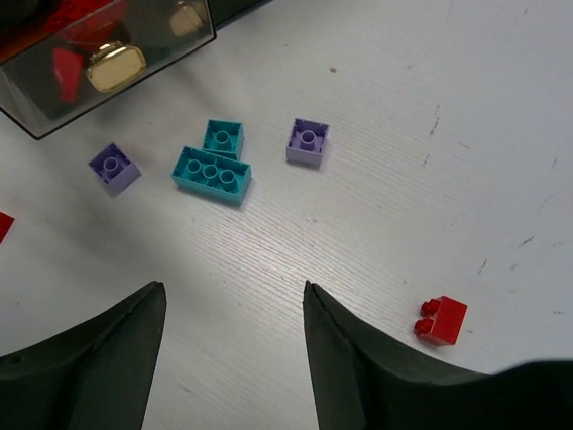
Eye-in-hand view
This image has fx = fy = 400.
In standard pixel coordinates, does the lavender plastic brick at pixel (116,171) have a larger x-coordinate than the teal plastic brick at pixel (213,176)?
No
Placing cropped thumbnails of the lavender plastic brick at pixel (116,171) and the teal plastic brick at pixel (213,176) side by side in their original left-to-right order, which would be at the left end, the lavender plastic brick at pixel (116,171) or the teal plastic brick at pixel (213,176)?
The lavender plastic brick
